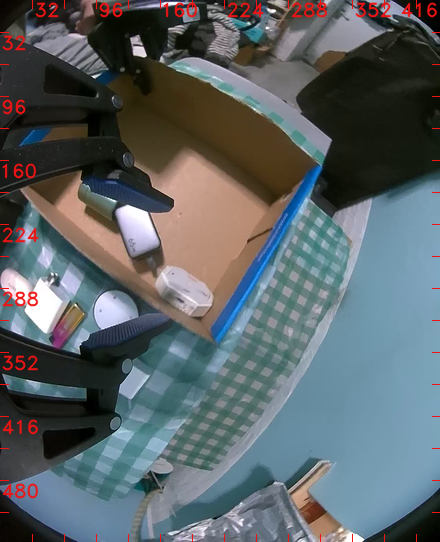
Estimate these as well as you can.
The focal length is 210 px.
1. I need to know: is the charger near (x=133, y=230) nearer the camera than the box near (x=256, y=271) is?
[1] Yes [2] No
2
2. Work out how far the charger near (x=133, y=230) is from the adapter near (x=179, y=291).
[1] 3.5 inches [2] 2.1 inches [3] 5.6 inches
1
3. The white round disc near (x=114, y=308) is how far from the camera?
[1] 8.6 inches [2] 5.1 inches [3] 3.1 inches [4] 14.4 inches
1
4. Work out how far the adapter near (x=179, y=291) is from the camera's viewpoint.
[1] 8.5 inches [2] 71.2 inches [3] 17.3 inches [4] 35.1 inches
1
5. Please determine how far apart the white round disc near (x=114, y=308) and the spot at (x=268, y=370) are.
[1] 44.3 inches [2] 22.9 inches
2
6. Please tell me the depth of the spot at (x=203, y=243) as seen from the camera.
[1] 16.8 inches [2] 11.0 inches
2
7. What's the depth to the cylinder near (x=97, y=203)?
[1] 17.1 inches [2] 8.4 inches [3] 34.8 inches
2
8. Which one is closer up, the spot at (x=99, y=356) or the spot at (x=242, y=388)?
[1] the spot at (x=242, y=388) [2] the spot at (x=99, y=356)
2
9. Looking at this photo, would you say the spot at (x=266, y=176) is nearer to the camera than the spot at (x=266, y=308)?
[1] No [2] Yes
2
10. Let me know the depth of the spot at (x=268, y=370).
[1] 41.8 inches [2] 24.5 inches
2
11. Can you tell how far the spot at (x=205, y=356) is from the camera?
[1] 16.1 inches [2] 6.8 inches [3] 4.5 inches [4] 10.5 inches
4
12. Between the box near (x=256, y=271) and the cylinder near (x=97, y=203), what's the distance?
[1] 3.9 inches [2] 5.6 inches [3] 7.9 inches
3
